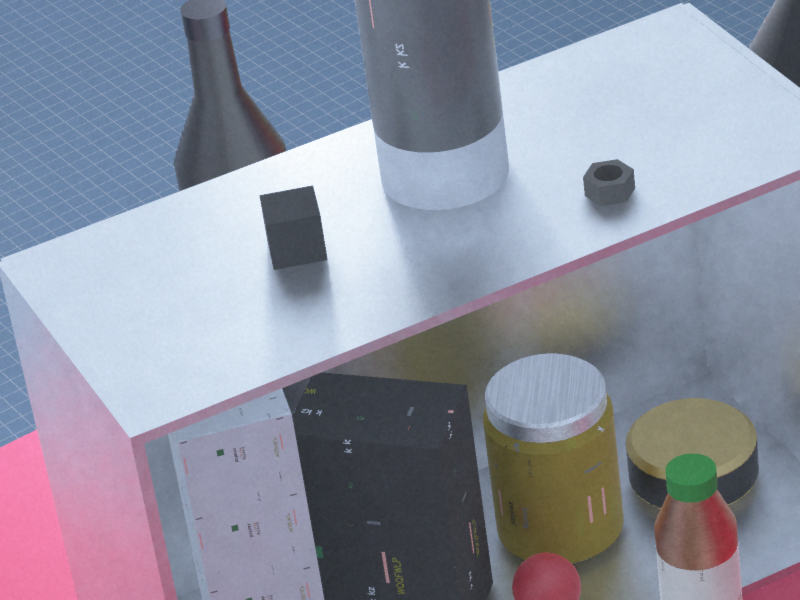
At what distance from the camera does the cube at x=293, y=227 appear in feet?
5.7 ft
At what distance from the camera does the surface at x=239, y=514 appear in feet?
5.8 ft
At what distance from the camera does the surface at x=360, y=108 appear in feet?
13.6 ft
